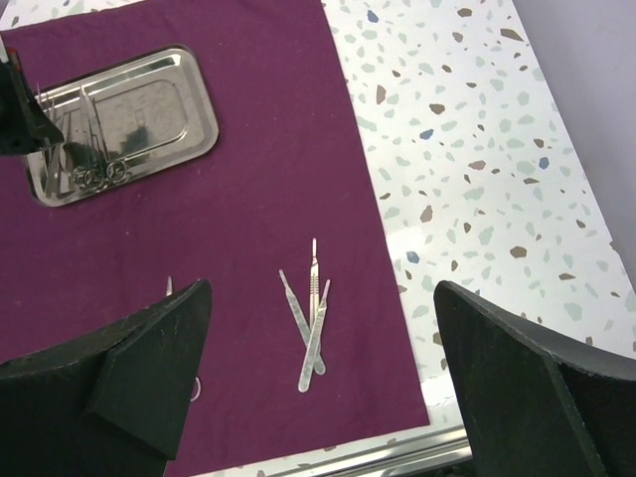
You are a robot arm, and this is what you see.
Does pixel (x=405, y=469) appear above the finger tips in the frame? nope
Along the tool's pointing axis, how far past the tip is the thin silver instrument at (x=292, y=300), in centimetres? 15.5
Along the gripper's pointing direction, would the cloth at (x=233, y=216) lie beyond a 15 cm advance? yep
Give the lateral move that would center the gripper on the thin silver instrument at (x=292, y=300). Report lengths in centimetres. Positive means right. -3.7
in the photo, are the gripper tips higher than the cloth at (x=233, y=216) nope
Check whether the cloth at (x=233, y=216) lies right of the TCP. nope
